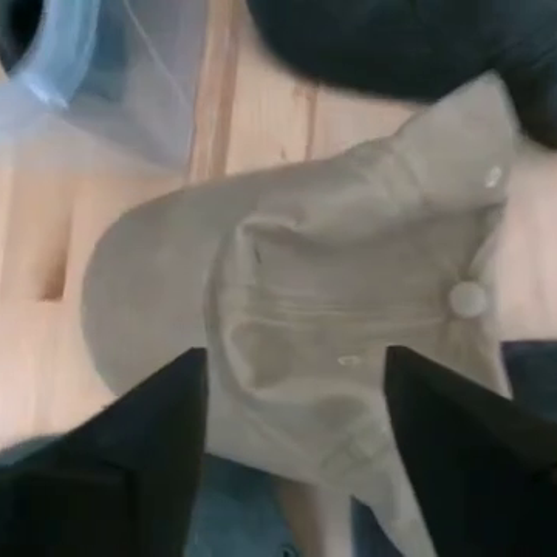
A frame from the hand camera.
how much left or right till im lined up with the tan hat at pixel 338,294
Use centimetres.
right 3.0
How far does the hand need to go straight ahead to be even with the tan hat at pixel 338,294 (centimetres)?
10.6
